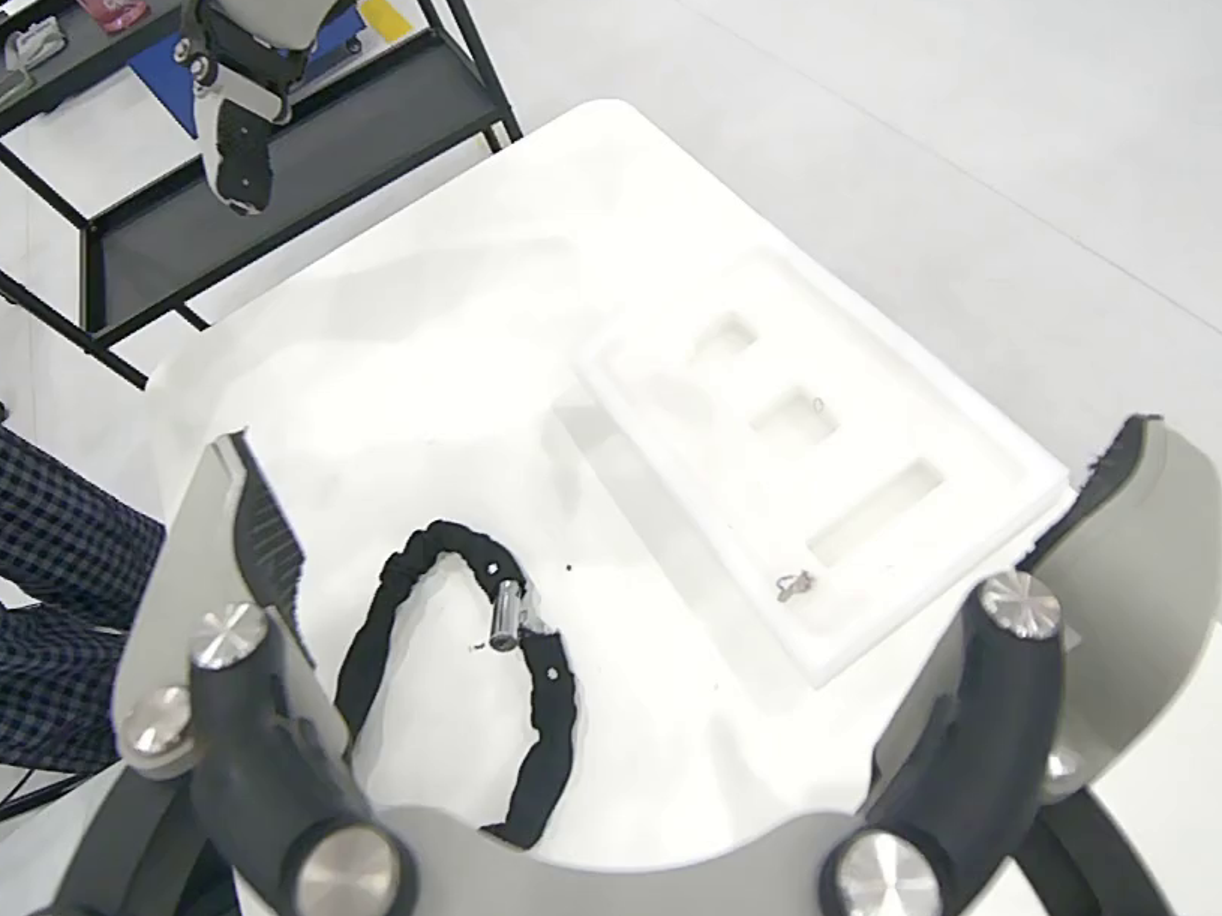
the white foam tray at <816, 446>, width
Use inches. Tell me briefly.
Approximately 8.1 inches.

